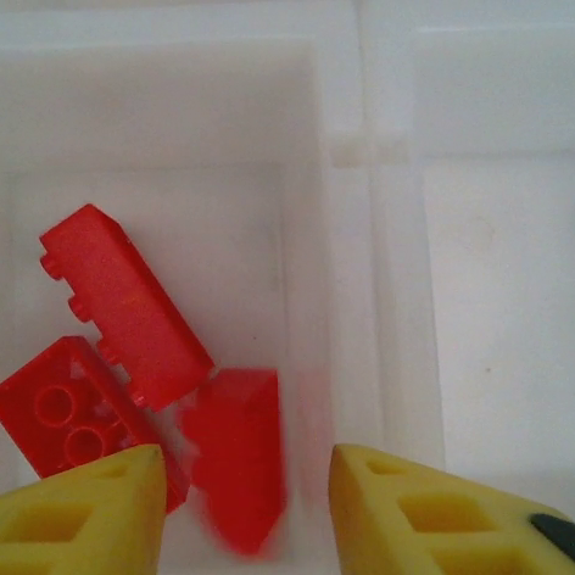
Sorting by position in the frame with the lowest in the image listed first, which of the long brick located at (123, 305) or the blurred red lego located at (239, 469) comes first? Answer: the blurred red lego
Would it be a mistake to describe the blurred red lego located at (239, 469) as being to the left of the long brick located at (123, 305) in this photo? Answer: yes
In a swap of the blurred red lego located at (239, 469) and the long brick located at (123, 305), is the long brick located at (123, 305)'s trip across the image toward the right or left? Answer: right
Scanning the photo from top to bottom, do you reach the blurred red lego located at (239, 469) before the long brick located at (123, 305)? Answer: no
